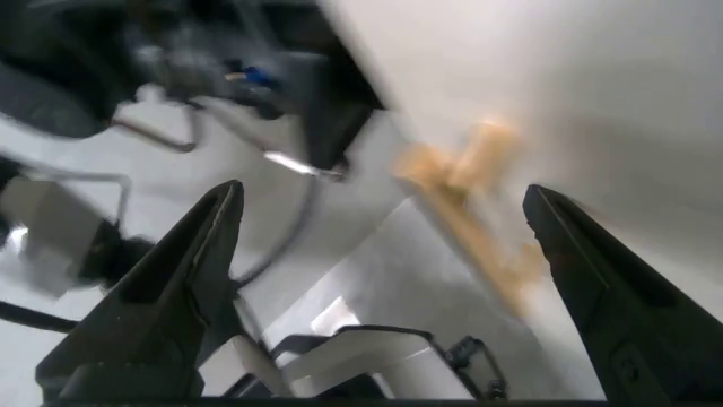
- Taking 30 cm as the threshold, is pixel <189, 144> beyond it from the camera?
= yes
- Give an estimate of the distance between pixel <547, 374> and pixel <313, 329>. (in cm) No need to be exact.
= 54
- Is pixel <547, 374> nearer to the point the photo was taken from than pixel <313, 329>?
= yes
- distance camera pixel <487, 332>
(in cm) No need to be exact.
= 74
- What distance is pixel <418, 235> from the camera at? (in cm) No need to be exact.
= 91
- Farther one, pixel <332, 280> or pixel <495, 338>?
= pixel <332, 280>
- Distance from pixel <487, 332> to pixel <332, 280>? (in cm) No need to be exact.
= 41
